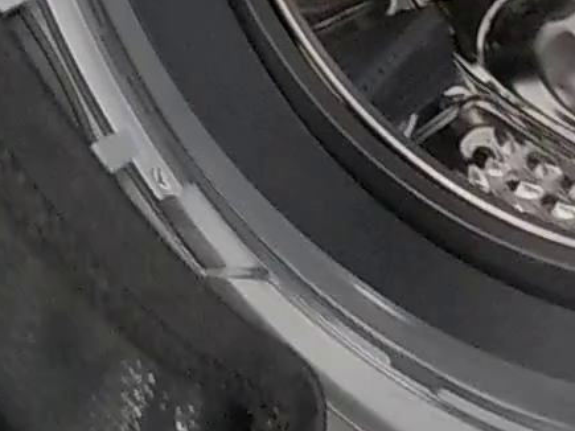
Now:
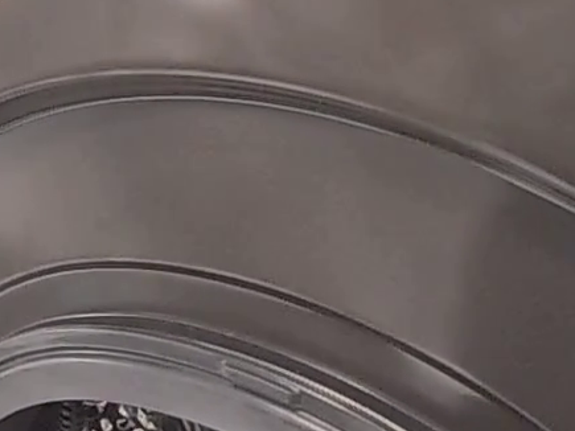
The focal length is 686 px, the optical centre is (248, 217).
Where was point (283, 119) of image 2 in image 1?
out of view
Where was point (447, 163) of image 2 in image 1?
out of view
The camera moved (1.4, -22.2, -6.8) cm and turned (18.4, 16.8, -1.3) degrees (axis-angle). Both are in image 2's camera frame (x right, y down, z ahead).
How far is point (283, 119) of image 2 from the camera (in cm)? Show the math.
Same point in image 1: out of view, so can't triangulate
Depth ≈ 14.3 cm
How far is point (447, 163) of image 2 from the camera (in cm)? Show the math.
Same point in image 1: out of view, so can't triangulate
Depth ≈ 12.7 cm
